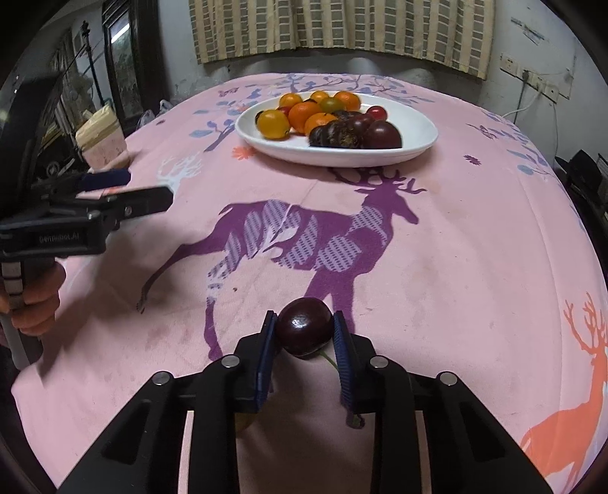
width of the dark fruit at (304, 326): 29 mm
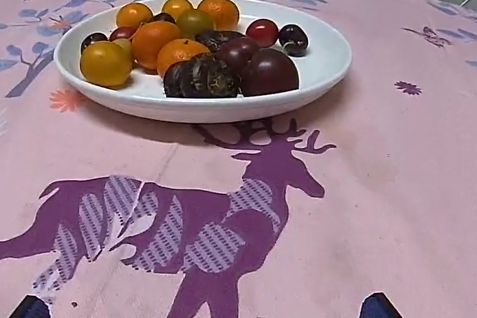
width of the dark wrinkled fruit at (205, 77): 36 mm
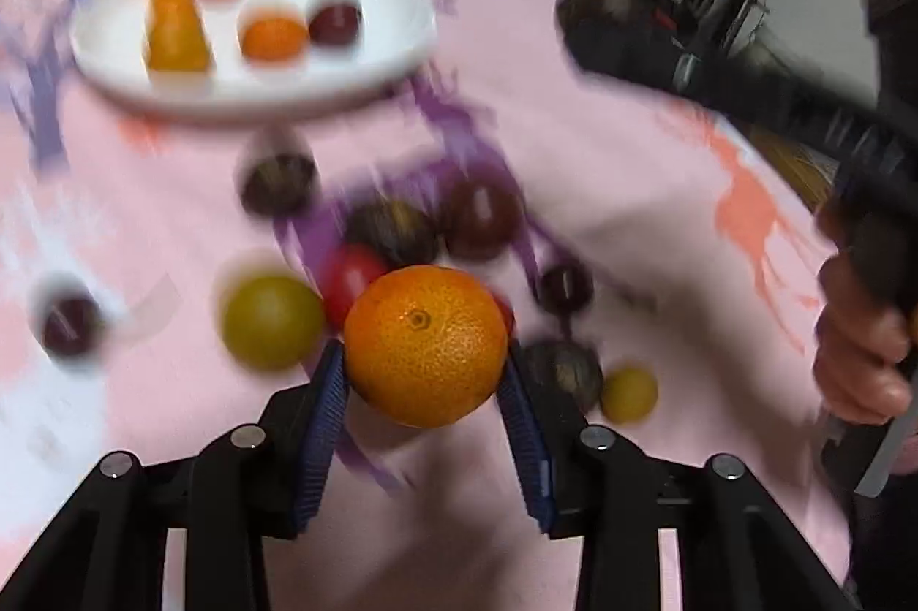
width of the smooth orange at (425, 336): 42 mm
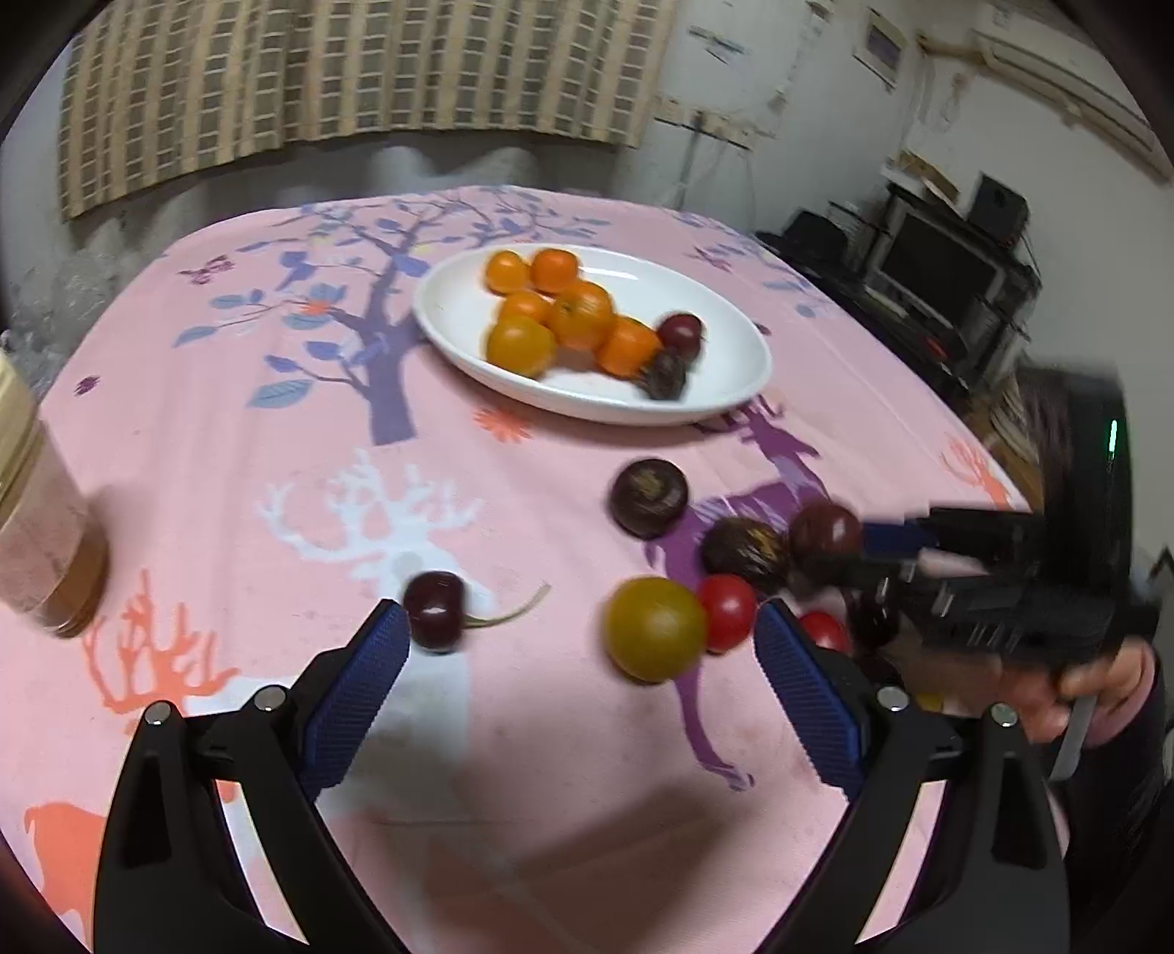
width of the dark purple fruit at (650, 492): 34 mm
